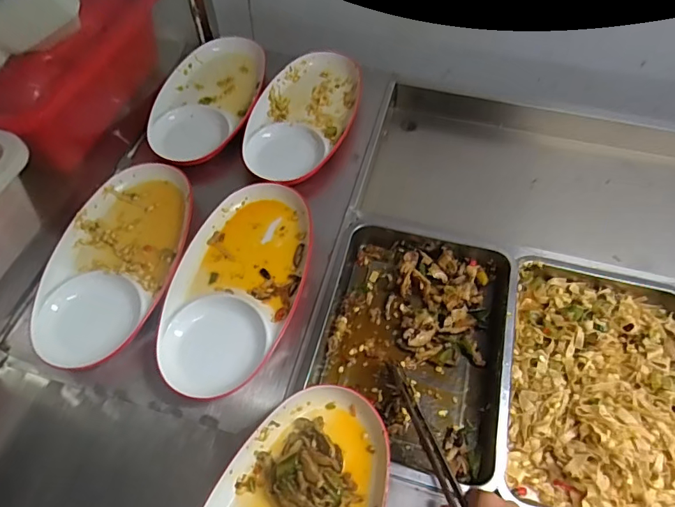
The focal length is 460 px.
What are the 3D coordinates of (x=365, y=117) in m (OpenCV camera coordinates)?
(0.052, -0.256, 0.872)

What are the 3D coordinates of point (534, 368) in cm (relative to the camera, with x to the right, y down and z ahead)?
(26.4, 15.3, 62.0)

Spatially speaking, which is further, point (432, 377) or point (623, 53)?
point (623, 53)

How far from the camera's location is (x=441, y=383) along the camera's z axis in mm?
639

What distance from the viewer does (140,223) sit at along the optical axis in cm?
74.1

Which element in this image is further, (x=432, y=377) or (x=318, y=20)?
(x=318, y=20)

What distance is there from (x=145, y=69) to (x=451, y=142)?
25.02 inches

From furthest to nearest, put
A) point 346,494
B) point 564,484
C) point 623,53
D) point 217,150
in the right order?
point 623,53
point 217,150
point 564,484
point 346,494

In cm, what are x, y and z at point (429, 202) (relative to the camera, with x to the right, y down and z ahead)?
(18.3, -10.2, 92.0)

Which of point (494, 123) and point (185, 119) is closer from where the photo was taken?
point (185, 119)

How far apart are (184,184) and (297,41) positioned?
0.991 metres

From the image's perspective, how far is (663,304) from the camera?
678 mm

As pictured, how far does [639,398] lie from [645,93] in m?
1.236

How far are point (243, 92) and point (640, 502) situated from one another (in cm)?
89.9

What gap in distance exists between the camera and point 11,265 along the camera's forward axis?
0.699m

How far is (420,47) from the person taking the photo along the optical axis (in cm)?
152.6

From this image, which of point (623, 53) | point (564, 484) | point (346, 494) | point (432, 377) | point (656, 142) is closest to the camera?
point (346, 494)

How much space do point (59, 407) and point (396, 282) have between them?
19.14 inches

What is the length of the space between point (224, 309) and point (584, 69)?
54.84 inches

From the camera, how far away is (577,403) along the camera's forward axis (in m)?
0.576

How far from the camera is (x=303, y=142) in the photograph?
0.825m

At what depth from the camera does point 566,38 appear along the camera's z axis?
4.663ft

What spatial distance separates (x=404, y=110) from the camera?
980 millimetres
